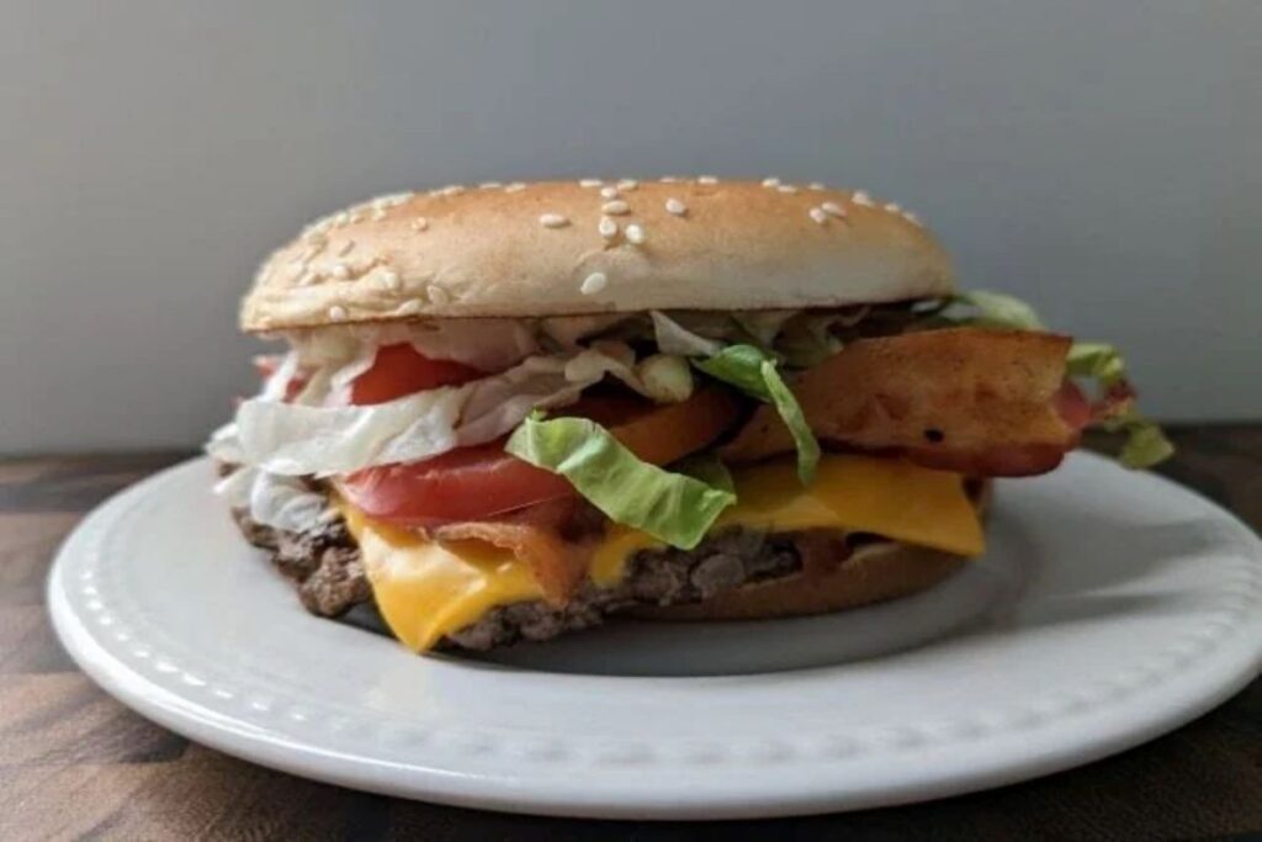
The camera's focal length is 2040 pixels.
camera to the tomato slice @ [519, 478] distance pls
Roughly is fine. 312 millimeters, roughly.
camera to the beef patty @ [541, 621] distance pls
Roughly is fine. 307 millimeters, roughly.
camera to the cheese slice @ [763, 501] distance pls
Roughly is fine. 325 millimeters, roughly.
camera to the burger @ [639, 404] distance pls
Roughly is fine. 324 millimeters, roughly.
camera to the top bun @ [594, 253] distance pls
Roughly is fine. 314 millimeters, roughly.
What is the true length of the top bun @ [594, 253], not its size in pixels? Roughly is fine. It's about 107 millimeters long.
